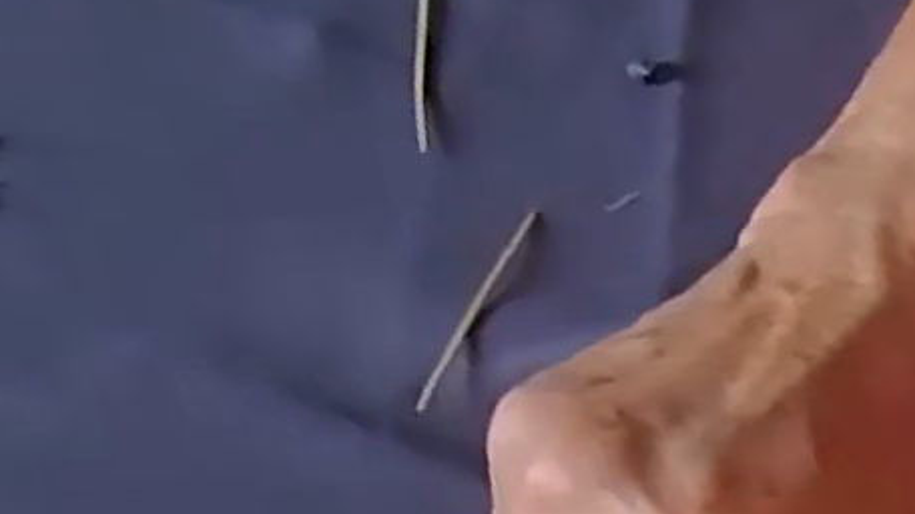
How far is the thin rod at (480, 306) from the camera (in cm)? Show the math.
Opposite edges: (539, 211), (414, 408)
True size ≈ 5.2 cm
Size in the image = sqrt((539 - 414)^2 + (408 - 211)^2) = 233 px
Focal length ≈ 1320 px
Depth = focal length * true size / size in the image = 1320 * 5.2 / 233 = 29.5 cm
